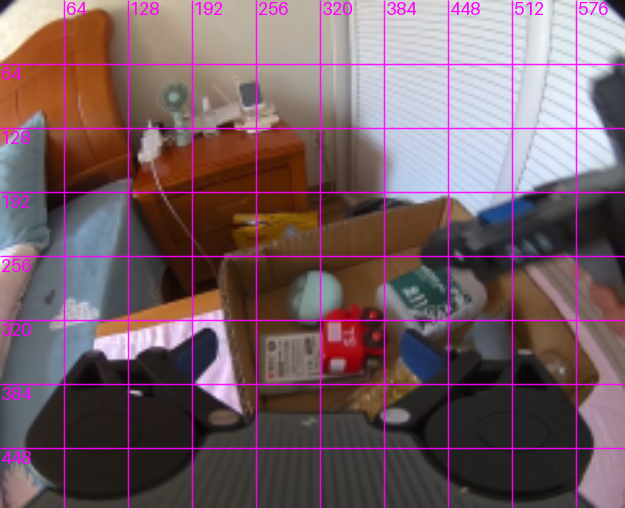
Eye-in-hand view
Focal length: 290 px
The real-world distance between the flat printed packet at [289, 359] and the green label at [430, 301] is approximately 12.3cm.
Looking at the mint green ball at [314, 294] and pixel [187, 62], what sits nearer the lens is the mint green ball at [314, 294].
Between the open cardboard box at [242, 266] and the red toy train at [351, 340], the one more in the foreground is the red toy train.
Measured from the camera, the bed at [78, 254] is 50.5cm away.
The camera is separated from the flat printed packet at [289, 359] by 22.4cm.
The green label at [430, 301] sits 22.0cm from the camera.
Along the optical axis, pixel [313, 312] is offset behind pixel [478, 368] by 17.0cm.
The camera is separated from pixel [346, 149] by 120.7cm.
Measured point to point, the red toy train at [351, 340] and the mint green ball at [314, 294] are 6.8cm apart.
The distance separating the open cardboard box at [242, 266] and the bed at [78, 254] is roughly 52.2cm.
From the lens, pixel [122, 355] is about 25.9cm away.
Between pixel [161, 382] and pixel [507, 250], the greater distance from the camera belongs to pixel [507, 250].
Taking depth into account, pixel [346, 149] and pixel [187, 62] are 75.6cm apart.
